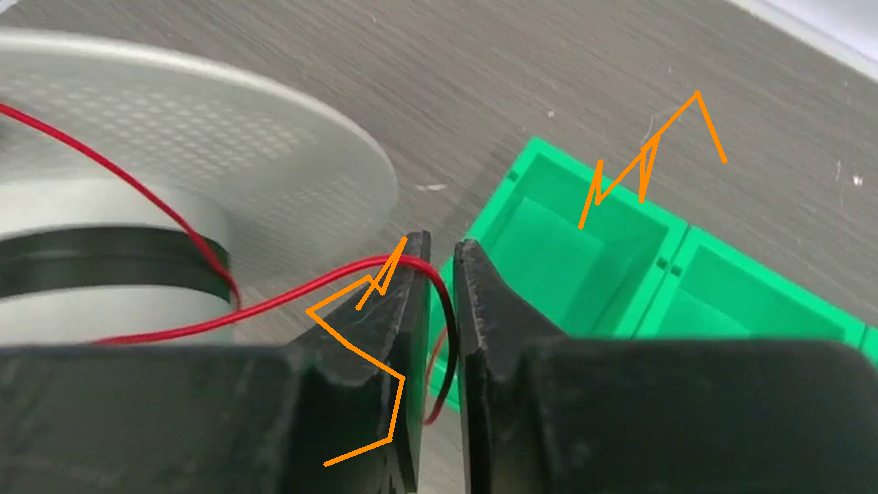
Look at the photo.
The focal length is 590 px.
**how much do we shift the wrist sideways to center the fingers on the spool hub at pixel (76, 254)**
9 centimeters left.

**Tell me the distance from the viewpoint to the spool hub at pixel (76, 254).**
15 centimeters.

